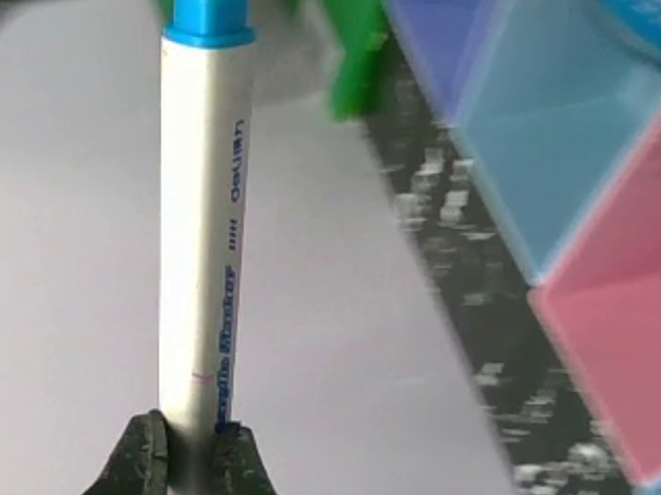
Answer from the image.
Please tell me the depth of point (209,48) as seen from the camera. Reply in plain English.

Around 0.111m.

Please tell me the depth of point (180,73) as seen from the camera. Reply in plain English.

Around 0.112m.

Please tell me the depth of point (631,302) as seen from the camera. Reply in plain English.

Around 0.297m.

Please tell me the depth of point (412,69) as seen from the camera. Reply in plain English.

Around 0.534m.

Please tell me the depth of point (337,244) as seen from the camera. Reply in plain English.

Around 0.596m.

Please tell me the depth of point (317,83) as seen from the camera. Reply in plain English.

Around 0.661m.

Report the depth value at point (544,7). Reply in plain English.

Roughly 0.285m.

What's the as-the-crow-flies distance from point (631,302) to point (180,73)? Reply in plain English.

Straight line: 0.227m.

